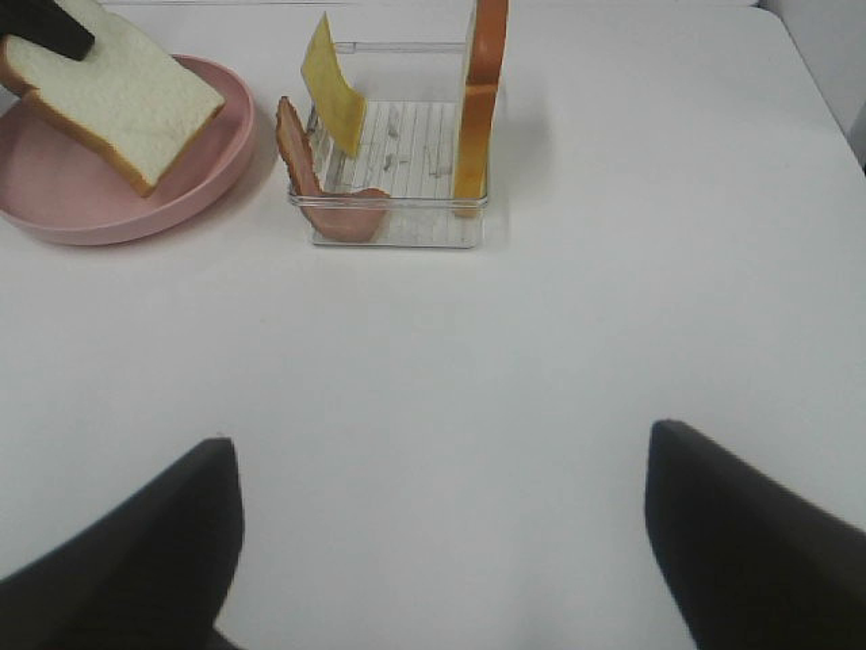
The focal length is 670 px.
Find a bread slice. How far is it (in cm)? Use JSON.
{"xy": [127, 100], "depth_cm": 47.0}
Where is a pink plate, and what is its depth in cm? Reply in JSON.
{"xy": [61, 192], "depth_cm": 50.5}
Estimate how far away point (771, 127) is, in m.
0.54
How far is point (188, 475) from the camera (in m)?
0.10
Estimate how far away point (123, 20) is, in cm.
47.3
